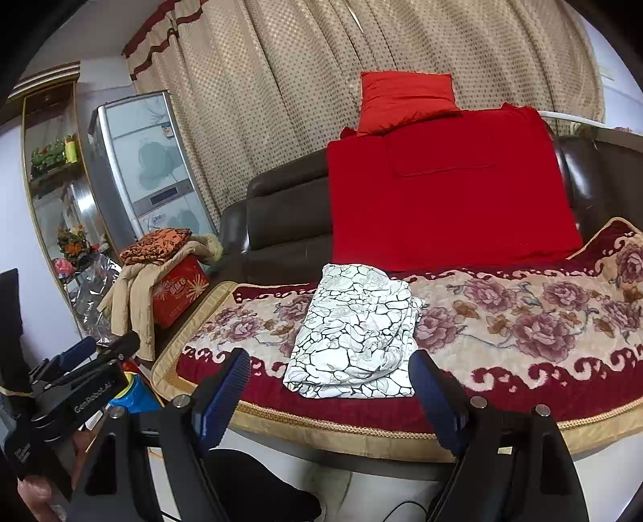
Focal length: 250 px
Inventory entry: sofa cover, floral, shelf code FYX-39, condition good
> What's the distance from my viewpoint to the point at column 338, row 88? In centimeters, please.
83.4cm
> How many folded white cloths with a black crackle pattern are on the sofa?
One
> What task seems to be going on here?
Someone seems to be using hand-held grippers to handle or tidy fabric on a sofa.
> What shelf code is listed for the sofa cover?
FYX-39
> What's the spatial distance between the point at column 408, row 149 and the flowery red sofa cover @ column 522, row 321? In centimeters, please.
64.3cm
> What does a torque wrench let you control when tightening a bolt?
How much torque is applied
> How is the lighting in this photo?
Bright and fairly even
